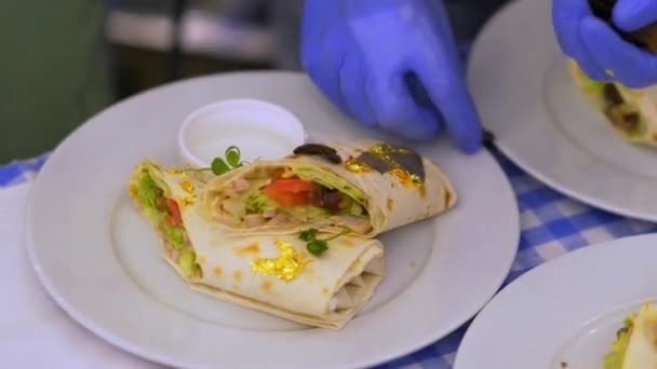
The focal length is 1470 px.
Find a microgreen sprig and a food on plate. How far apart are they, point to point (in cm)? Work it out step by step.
Microgreen sprig: pixel (317, 242), depth ≈ 82.6 cm
Food on plate: pixel (254, 258), depth ≈ 83.0 cm
Offset across the image ≈ 3.7 cm
Depth offset = 83.0 − 82.6 = 0.4 cm
Distance = √(offset across the image² + depth offset²) = √(3.7² + 0.4²) = 3.7 cm
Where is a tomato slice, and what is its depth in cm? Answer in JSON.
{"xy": [292, 192], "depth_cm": 84.7}
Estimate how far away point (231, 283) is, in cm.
82.5
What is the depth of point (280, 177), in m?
0.850
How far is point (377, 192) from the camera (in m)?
0.848
